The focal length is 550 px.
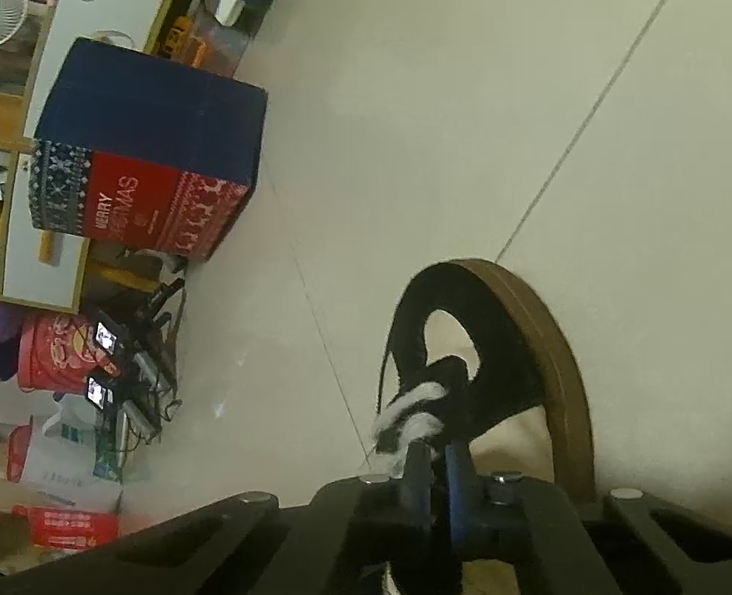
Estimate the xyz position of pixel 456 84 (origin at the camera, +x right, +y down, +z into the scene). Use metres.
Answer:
(0.056, -0.140, 0.341)

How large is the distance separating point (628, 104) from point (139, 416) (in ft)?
3.453

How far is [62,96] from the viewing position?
60.0 cm

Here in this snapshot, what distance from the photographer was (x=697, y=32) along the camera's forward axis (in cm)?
18.6

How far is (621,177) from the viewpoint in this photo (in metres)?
0.214

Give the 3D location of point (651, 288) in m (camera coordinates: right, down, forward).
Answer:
(0.109, -0.004, 0.193)

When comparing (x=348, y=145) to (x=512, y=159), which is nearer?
(x=512, y=159)

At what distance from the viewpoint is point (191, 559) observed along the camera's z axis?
0.225 ft

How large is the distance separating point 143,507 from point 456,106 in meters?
1.182

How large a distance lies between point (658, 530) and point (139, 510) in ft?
4.487

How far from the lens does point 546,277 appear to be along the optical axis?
244mm

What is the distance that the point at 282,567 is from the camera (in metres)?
0.066

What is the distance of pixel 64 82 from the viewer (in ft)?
1.988

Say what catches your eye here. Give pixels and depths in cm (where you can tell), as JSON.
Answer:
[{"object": "shoe", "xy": [501, 352], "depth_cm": 21.5}, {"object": "laces", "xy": [412, 412]}]

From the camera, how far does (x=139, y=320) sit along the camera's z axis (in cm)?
96.0

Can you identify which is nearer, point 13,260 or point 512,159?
point 512,159

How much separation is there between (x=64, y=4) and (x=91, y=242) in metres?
0.536

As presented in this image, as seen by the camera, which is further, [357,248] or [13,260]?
[13,260]
